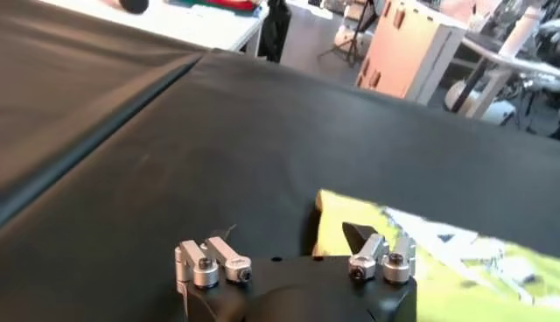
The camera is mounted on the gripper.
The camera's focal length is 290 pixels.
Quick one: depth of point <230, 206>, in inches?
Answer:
11.3in
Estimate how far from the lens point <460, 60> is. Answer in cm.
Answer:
352.7cm
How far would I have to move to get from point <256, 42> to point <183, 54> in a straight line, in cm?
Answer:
61.5cm
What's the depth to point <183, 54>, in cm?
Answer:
54.9cm
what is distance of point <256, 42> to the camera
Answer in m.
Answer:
1.102m
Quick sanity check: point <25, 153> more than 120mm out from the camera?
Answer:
yes
